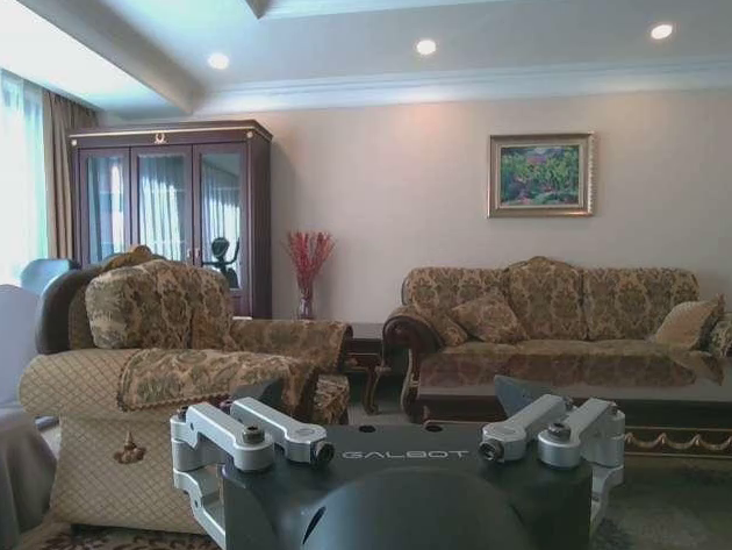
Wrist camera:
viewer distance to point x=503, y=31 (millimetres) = 3019
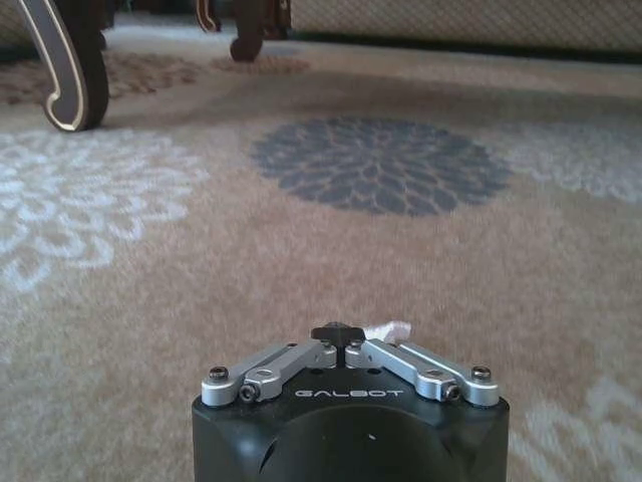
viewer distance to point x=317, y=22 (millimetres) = 1494
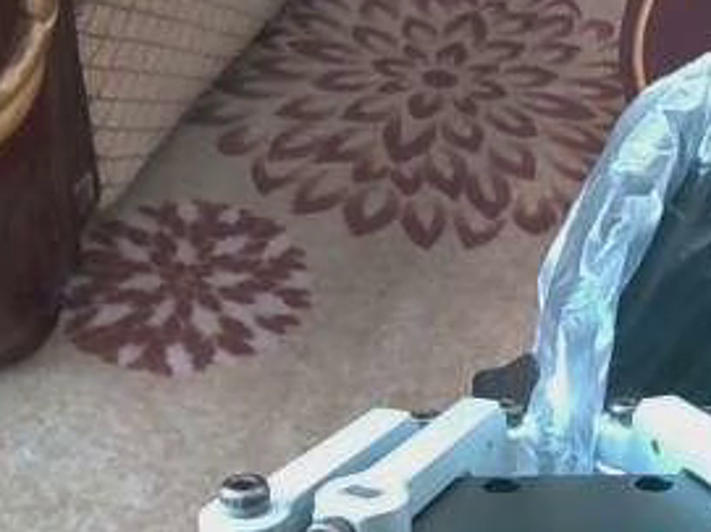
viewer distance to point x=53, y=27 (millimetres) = 727
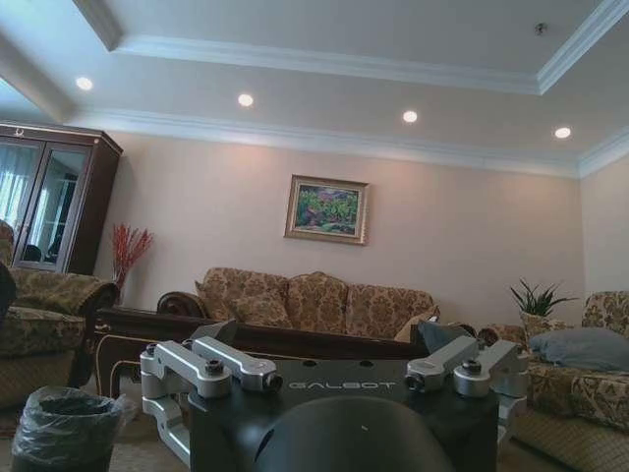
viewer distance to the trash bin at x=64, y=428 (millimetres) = 916
